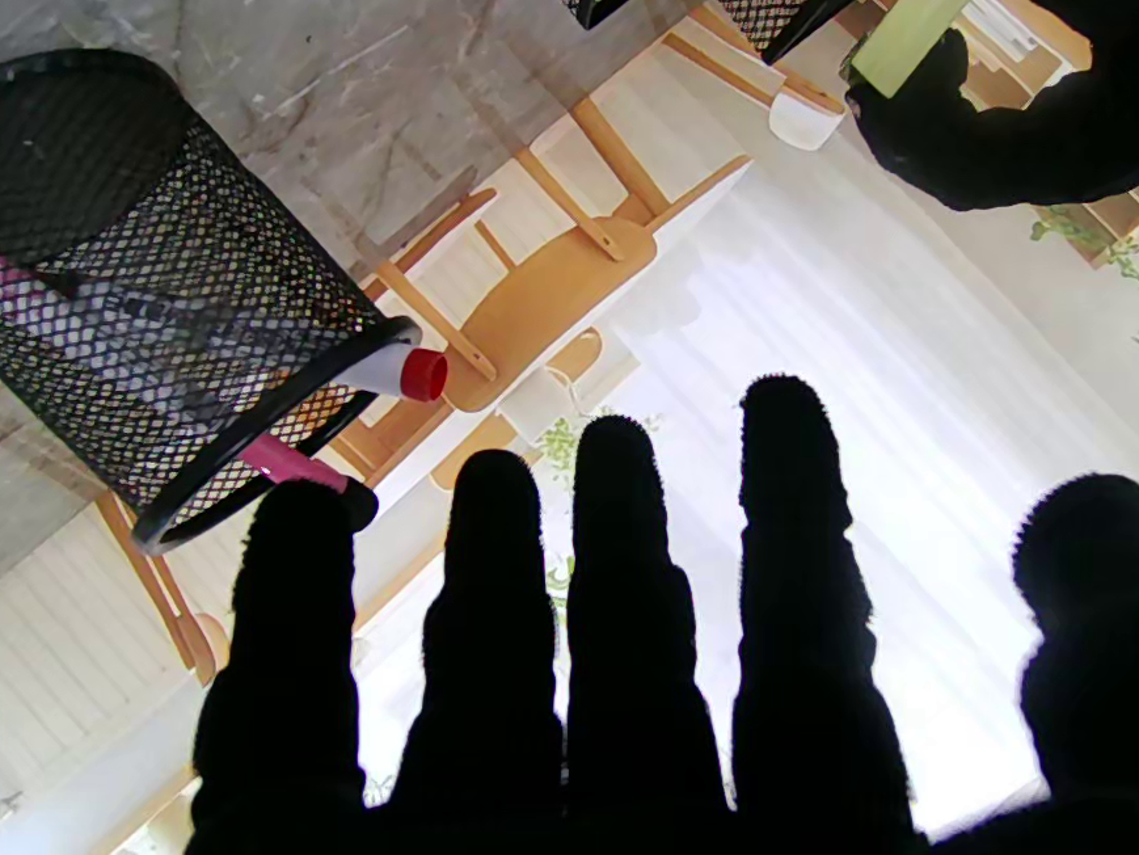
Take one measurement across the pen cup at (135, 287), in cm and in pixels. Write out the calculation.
Real size ≈ 7.8 cm
Edge pixels: (18, 396), (255, 176)
Size in the image = √((255 − 18)² + (396 − 176)²) = 323 px
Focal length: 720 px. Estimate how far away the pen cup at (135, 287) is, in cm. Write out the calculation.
Depth = focal length × real size / size in the image = 720 × 7.8 / 323 = 17.4 cm
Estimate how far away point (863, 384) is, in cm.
48.1
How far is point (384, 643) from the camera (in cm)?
46.3
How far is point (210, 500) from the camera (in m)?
0.21
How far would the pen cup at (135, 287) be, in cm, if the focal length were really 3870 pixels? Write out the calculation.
Depth = focal length × real size / size in the image = 3870 × 7.8 / 323 = 93.5 cm
